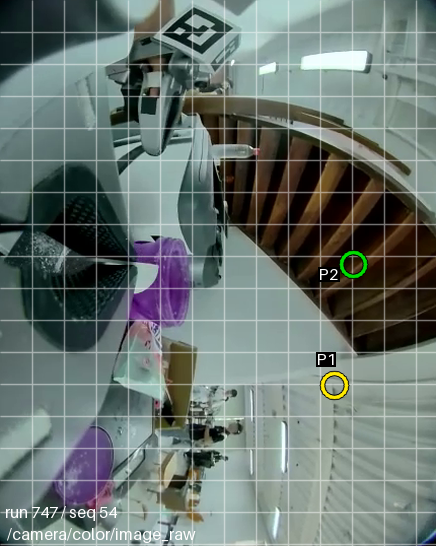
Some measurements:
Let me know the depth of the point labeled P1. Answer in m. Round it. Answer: 1.44
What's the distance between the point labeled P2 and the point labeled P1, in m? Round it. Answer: 1.66
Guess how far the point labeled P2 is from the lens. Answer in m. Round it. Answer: 0.92
